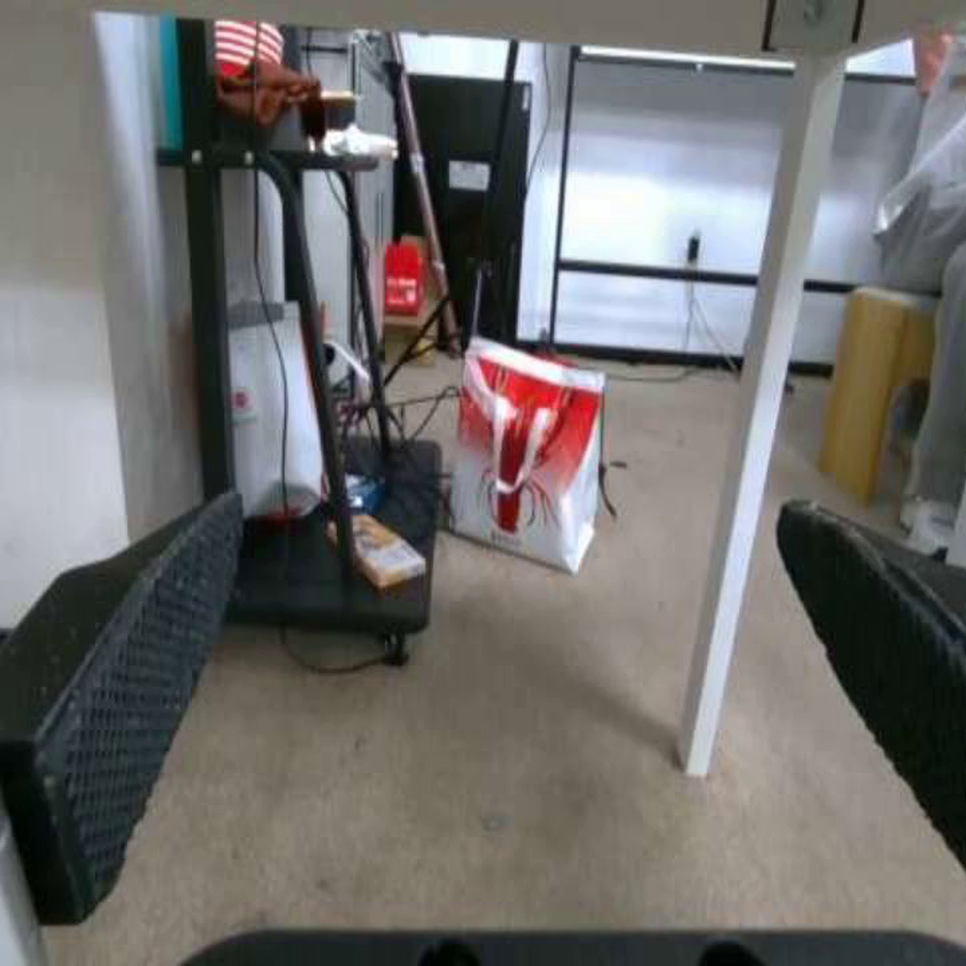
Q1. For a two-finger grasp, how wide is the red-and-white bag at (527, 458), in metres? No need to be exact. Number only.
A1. 0.3

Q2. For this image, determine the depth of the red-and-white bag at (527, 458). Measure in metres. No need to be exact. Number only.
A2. 1.3

